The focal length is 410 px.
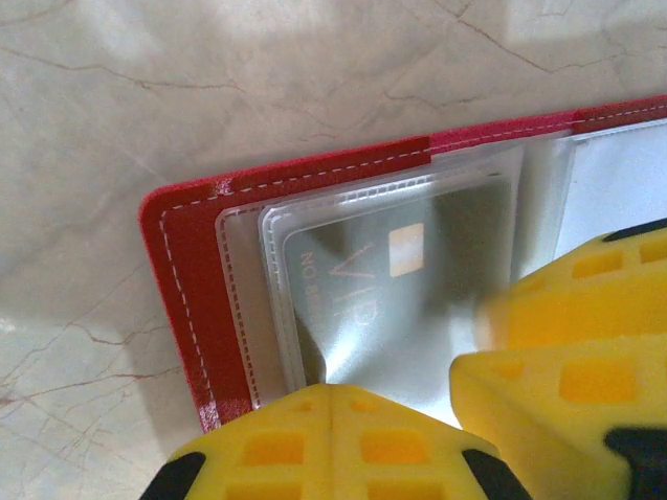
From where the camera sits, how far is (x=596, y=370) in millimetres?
63

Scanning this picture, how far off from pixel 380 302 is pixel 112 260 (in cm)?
5.6

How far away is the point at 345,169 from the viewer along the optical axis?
0.270 ft

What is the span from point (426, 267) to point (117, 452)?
8.0cm

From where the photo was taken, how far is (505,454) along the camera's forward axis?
0.222ft

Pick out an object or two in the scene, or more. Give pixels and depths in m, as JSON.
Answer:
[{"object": "grey credit card", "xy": [397, 281], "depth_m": 0.094}]

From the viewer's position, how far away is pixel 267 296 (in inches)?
3.29

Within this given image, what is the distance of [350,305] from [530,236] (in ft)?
0.17

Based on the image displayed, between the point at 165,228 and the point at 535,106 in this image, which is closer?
the point at 165,228

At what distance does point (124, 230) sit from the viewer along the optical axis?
73 millimetres

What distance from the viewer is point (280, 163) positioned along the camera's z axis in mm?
79

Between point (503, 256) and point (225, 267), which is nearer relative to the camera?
point (225, 267)

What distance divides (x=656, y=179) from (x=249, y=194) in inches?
4.82

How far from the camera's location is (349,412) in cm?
7.6

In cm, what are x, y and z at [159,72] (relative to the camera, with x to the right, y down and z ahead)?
(-2.8, -2.9, 6.6)

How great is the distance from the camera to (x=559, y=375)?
0.06 metres

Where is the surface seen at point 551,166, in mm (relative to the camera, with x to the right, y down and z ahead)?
(54, -21, 103)

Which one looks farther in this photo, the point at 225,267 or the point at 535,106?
the point at 535,106
